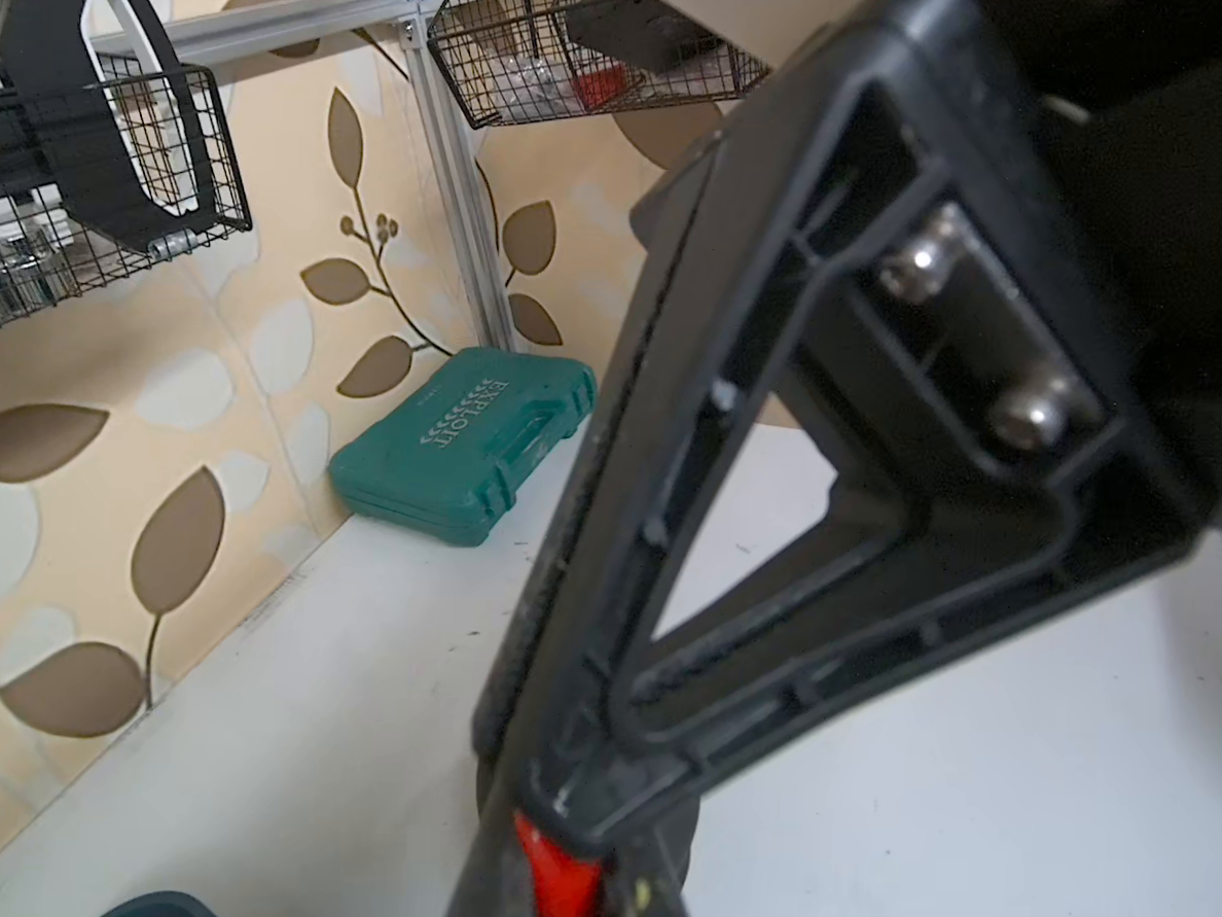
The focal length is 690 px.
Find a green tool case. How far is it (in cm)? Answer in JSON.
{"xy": [443, 458], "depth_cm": 65.7}
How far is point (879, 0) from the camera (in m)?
0.067
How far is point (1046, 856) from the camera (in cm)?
35.3
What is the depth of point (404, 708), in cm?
50.0
